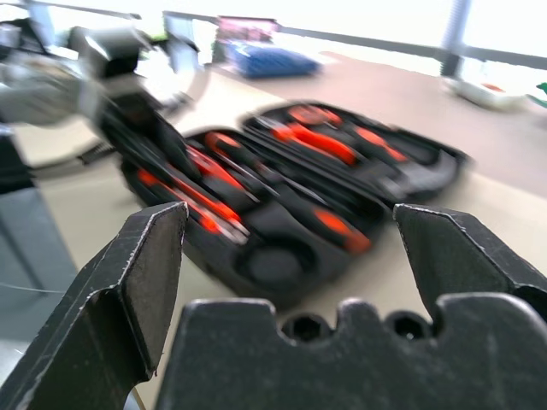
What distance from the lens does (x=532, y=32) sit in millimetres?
698

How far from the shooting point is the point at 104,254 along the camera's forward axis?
65 millimetres

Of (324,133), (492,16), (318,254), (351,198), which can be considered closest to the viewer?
(318,254)

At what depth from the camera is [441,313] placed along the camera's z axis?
0.050m

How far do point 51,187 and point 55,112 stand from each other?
7.8 centimetres

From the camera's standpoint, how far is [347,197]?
11.42 inches

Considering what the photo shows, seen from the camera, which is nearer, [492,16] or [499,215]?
[499,215]

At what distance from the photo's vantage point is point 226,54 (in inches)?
28.61

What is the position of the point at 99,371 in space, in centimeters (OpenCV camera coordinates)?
(-2.9, 2.9, 5.8)

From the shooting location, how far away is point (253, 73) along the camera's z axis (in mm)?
666

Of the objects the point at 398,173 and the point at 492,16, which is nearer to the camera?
the point at 398,173

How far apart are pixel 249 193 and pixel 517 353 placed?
267 millimetres

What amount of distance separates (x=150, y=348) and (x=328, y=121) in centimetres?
39.7

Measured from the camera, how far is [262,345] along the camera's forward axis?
0.045 metres

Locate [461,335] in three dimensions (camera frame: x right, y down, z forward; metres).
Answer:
(0.026, 0.018, 0.045)

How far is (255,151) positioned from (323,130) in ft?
0.314

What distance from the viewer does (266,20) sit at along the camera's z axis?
1133 millimetres

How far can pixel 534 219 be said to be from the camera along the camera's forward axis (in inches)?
11.55

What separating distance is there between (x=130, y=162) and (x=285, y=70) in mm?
473

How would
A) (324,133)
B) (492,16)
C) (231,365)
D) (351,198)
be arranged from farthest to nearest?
(492,16) → (324,133) → (351,198) → (231,365)

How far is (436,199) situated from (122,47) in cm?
30.0

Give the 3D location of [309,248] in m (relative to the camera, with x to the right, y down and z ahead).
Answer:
(0.028, 0.032, 0.239)

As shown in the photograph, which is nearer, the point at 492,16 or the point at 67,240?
the point at 67,240
